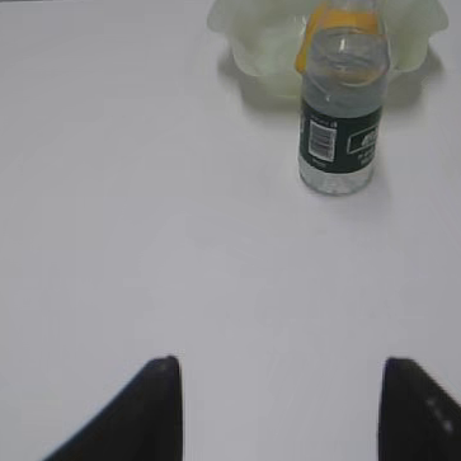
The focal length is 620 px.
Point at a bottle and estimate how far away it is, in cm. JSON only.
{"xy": [343, 60], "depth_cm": 40.0}
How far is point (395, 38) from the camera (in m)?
0.592
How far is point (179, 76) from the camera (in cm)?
58.2
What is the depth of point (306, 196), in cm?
47.9
